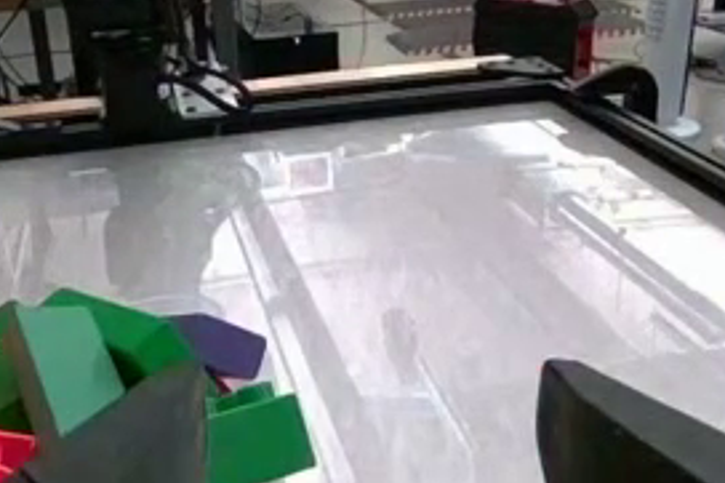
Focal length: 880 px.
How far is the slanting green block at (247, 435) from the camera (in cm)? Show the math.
Real span ~ 1.9 cm
Edges: (239, 408), (261, 482)
Apparent span = sqrt((261 - 239)**2 + (482 - 408)**2) = 77 px
Distance = focal length * real span / apparent span = 880 * 1.9 / 77 = 21.7 cm
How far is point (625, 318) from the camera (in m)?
0.435
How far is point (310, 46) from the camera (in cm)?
232.4
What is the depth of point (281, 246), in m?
0.542
